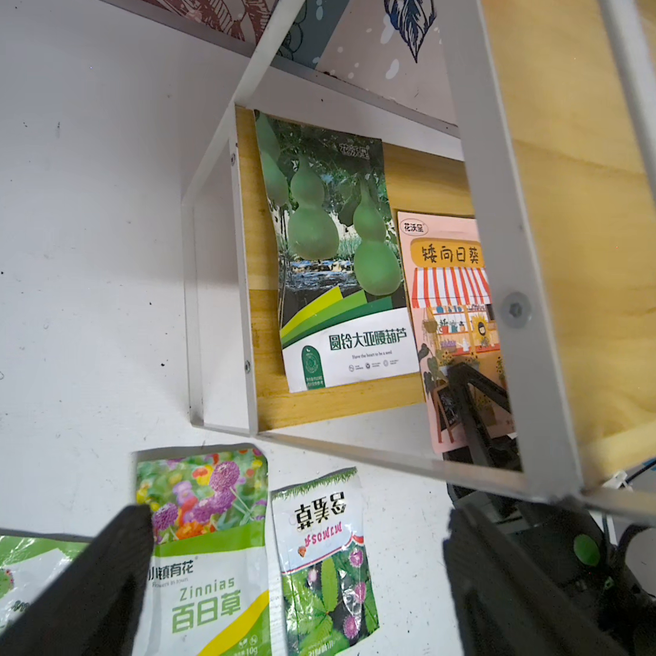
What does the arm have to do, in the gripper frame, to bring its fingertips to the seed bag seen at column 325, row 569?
Right 2.5 cm, down 31.4 cm, forward 17.2 cm
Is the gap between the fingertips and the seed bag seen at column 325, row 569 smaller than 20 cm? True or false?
False
